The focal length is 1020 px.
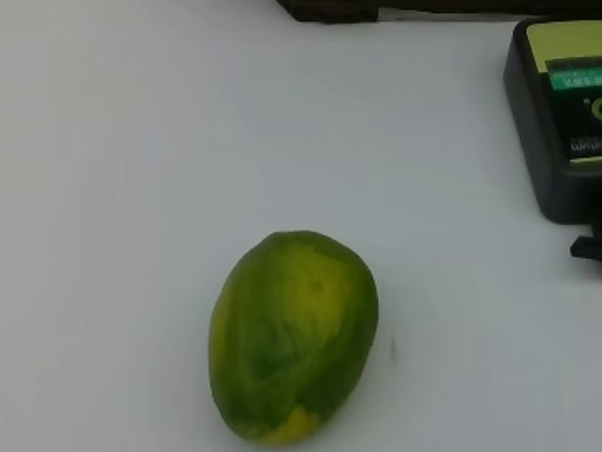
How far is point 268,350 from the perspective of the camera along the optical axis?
14.00 inches

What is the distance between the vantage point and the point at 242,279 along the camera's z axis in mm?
373

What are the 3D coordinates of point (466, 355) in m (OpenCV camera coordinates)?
(0.068, 0.053, 0.415)

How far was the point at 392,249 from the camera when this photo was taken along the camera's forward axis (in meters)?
0.447

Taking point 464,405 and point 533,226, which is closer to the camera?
point 464,405

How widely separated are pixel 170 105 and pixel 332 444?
0.193 metres

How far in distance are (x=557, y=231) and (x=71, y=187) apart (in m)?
0.219

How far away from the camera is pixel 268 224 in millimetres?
456

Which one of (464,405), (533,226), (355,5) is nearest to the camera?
(464,405)

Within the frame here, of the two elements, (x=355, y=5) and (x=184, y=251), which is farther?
(x=355, y=5)

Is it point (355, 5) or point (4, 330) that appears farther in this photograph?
point (355, 5)

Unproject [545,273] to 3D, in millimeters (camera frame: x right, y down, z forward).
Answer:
(107, 21, 440)

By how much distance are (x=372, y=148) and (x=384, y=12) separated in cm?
9.0

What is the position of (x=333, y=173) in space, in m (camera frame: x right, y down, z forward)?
(0.015, -0.024, 0.474)

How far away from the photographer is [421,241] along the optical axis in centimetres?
45.1

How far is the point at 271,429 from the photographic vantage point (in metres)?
0.360

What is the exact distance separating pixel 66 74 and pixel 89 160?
0.057 metres

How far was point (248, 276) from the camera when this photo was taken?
37.3cm

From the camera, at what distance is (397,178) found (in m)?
0.472

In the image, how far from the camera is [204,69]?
513 mm

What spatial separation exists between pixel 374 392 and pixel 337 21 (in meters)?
0.217

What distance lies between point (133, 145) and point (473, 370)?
0.190m

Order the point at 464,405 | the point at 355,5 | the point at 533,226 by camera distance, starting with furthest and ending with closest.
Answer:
1. the point at 355,5
2. the point at 533,226
3. the point at 464,405
